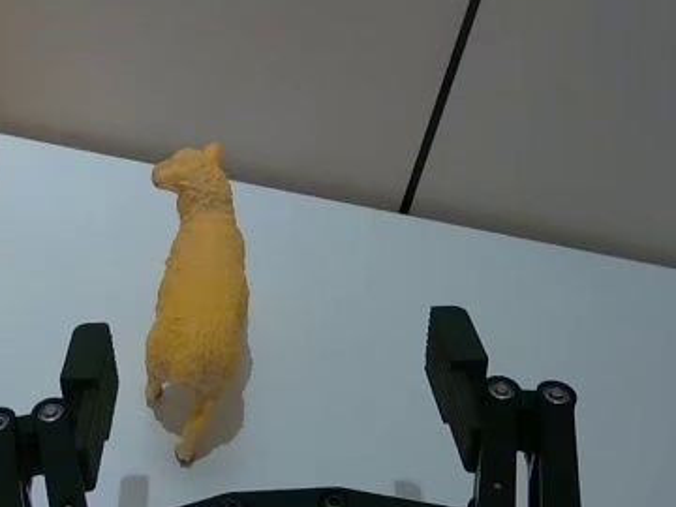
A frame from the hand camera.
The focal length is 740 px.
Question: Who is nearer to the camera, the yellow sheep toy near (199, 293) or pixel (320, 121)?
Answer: The yellow sheep toy near (199, 293)

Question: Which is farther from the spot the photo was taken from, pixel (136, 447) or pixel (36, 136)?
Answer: Pixel (36, 136)

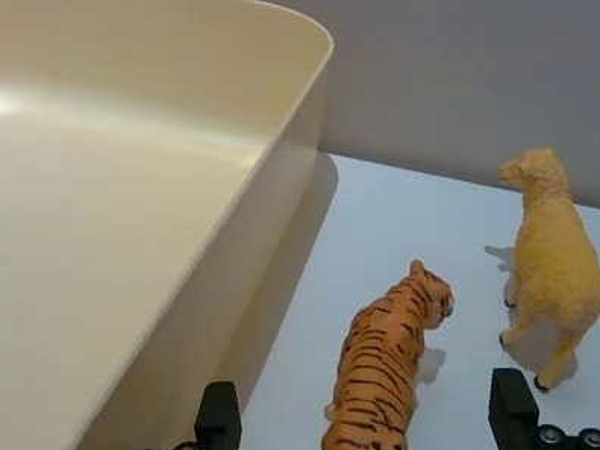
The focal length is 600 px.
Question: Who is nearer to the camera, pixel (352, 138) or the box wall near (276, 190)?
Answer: The box wall near (276, 190)

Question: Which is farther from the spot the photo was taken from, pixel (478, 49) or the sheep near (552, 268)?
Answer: Pixel (478, 49)

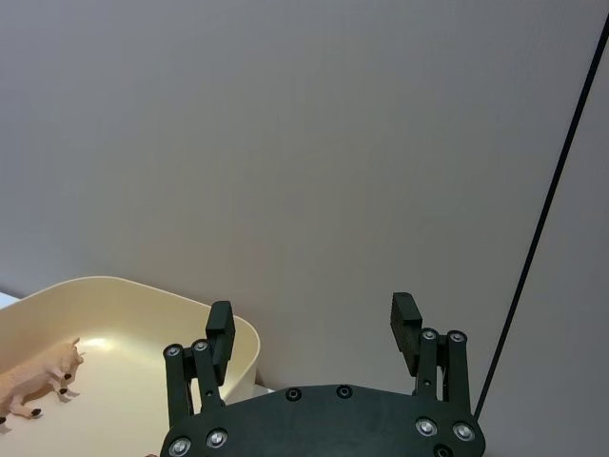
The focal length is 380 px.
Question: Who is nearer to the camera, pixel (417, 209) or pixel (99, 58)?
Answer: Pixel (417, 209)

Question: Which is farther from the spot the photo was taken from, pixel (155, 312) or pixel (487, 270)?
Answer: Pixel (155, 312)

